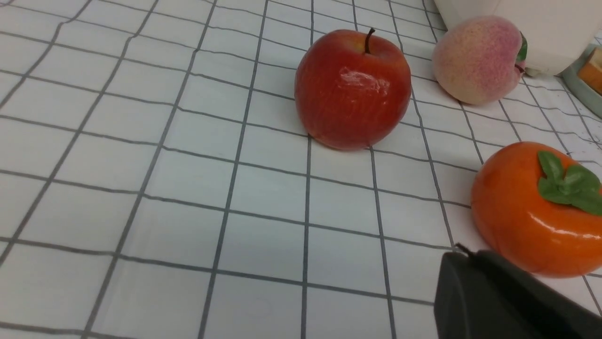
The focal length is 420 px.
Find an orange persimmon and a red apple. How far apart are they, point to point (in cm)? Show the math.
Orange persimmon: pixel (531, 212), depth: about 22.9 cm
Red apple: pixel (352, 90), depth: about 25.3 cm
Offset across the image: about 11.7 cm
Depth offset = 25.3 - 22.9 = 2.4 cm
Distance = sqrt(offset across the image^2 + depth offset^2) = sqrt(11.7^2 + 2.4^2) = 11.9 cm
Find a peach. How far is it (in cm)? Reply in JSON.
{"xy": [477, 58], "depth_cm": 34.7}
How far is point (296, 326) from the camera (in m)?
0.203
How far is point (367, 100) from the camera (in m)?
0.256
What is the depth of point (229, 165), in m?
0.264
